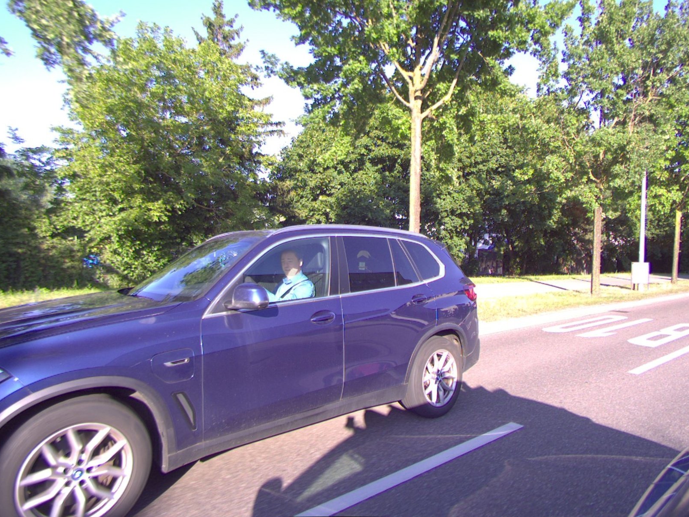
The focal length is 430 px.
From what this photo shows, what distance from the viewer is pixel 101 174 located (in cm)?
1574

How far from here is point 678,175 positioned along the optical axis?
22358mm

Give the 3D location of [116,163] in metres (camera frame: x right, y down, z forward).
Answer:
(-8.45, -3.38, 15.63)

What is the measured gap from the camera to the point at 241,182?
63.1 ft

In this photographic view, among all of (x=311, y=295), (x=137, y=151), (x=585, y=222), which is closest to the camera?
(x=311, y=295)

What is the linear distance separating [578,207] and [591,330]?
27.9 m

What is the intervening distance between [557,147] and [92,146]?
17.3 meters

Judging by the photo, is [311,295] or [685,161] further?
[685,161]

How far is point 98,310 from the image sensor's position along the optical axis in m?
2.87

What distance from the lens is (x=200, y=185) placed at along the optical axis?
56.7ft

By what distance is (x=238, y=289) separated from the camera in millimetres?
3032

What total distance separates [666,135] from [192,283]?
18.1m

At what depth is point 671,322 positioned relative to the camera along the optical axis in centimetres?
1001

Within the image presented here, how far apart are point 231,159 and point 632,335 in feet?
43.5

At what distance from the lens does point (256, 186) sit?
15.8 meters

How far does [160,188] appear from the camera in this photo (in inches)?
635

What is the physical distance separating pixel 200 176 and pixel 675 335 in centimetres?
1443

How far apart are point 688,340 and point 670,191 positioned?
608 inches

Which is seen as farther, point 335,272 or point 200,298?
point 335,272

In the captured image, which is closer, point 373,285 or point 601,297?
point 373,285

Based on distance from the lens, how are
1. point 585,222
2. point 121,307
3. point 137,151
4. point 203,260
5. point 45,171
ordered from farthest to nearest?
point 585,222 → point 45,171 → point 137,151 → point 203,260 → point 121,307

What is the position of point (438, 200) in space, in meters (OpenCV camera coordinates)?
(4.91, -2.92, 22.49)

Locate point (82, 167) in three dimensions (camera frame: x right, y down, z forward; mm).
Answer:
(-9512, -3164, 15268)
